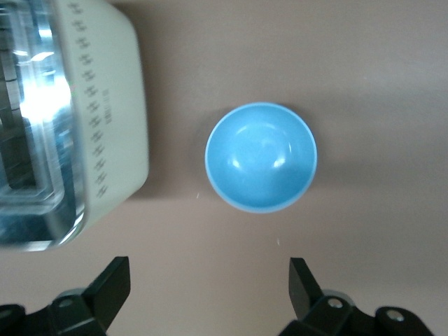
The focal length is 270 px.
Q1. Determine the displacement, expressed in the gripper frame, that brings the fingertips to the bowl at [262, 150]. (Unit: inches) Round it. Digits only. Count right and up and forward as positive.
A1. (+2, +3, +8)

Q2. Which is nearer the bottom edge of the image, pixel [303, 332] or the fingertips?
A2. pixel [303, 332]

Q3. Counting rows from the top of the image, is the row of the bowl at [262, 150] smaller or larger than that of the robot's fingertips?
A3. smaller

